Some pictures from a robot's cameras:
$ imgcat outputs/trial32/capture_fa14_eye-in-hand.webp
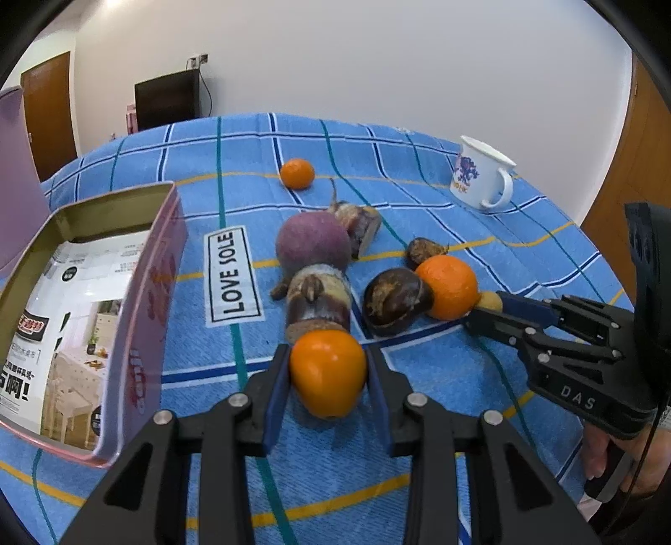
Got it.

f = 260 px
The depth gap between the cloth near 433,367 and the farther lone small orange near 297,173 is 12.0 centimetres.
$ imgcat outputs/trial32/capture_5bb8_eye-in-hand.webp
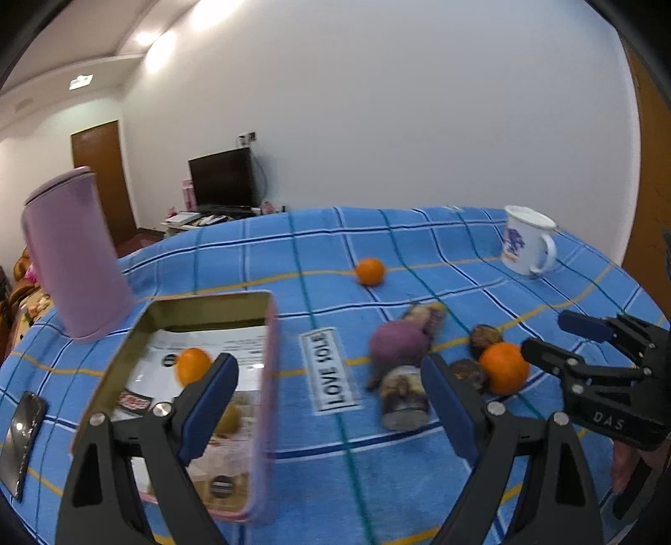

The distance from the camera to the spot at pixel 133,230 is 327.9 centimetres.
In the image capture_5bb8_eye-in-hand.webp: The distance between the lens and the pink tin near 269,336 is 19.5 centimetres.
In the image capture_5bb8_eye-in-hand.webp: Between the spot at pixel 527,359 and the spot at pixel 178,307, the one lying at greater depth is the spot at pixel 178,307.
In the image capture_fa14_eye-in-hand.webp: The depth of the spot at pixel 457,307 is 15.2 centimetres.
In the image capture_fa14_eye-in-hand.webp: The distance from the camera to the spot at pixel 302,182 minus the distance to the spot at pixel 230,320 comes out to 12.4 centimetres.
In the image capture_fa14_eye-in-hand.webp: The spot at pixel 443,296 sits 15.3 centimetres from the camera.
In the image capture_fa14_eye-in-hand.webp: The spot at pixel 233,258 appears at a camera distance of 18.3 centimetres.
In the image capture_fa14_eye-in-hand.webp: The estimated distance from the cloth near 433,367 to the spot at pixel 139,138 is 44.1 centimetres.
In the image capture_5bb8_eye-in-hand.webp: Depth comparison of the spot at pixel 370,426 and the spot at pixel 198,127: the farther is the spot at pixel 198,127.
